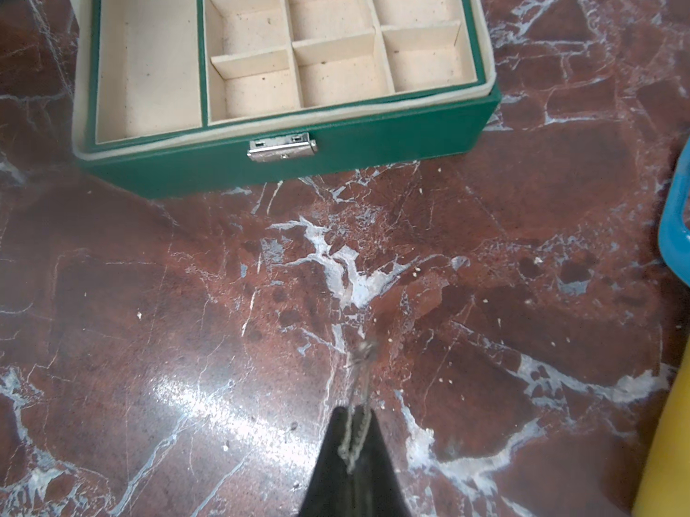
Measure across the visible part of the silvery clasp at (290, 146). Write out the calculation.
True size ~ 3.7 cm
Edge pixels: (247, 153), (316, 143)
Size in the image = sqrt((316 - 247)**2 + (153 - 143)**2) = 70 px
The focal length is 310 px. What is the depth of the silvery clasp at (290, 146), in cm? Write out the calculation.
Depth = focal length * true size / size in the image = 310 * 3.7 / 70 = 16.4 cm
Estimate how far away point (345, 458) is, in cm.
7.2
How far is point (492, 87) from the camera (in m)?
0.16
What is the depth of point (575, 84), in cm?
21.5
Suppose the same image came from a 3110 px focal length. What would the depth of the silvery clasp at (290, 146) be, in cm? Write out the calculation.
Depth = focal length * true size / size in the image = 3110 * 3.7 / 70 = 164.4 cm
